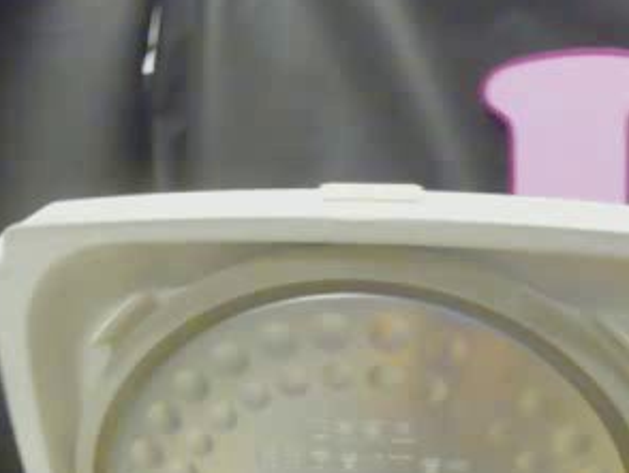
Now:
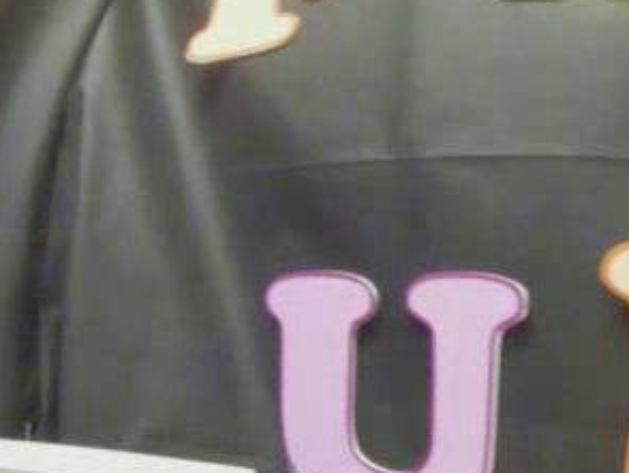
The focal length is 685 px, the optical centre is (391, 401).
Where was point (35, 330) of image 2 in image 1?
[147, 147]
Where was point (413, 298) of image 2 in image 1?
out of view
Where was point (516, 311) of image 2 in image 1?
out of view
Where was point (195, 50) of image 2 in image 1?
out of view
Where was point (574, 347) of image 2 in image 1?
out of view
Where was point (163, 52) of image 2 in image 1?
out of view
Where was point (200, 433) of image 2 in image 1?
hidden
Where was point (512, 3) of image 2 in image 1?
out of view
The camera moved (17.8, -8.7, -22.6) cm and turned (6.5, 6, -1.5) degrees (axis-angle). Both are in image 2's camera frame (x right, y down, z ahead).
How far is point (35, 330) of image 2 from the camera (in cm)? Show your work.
In image 1: (147, 147)
Lens distortion: too large to triangulate
Depth ~ 77.3 cm
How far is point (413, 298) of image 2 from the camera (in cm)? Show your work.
In image 1: out of view, so can't triangulate
Depth ~ 64.0 cm
